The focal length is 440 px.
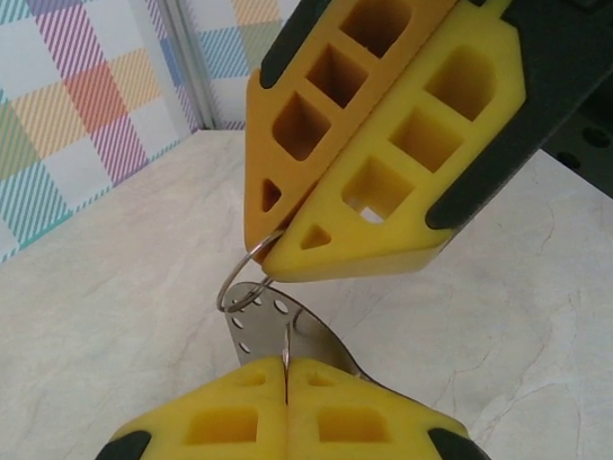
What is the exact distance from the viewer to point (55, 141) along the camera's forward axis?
627 mm

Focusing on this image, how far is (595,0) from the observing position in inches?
2.71

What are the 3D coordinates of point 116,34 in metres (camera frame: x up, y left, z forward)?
(0.322, 0.313, 0.700)

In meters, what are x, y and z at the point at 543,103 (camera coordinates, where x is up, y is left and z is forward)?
(0.020, -0.038, 0.071)

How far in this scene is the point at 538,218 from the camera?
16.49 inches

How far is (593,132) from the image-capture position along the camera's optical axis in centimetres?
10.9

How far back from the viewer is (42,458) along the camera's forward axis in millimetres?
296

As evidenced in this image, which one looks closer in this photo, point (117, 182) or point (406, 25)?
point (406, 25)

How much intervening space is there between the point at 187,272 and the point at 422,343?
24.3 cm

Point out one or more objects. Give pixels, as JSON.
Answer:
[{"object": "thin wire ring", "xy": [242, 283]}]

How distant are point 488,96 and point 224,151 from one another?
2.184 feet

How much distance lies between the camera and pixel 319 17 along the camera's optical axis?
0.273ft

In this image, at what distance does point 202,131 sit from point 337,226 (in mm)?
789

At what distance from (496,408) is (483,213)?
0.709ft

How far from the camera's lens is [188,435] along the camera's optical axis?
6.6cm

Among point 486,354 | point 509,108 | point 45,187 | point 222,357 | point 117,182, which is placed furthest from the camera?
point 117,182

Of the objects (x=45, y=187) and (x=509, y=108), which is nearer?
(x=509, y=108)

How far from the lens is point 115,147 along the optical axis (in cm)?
71.7
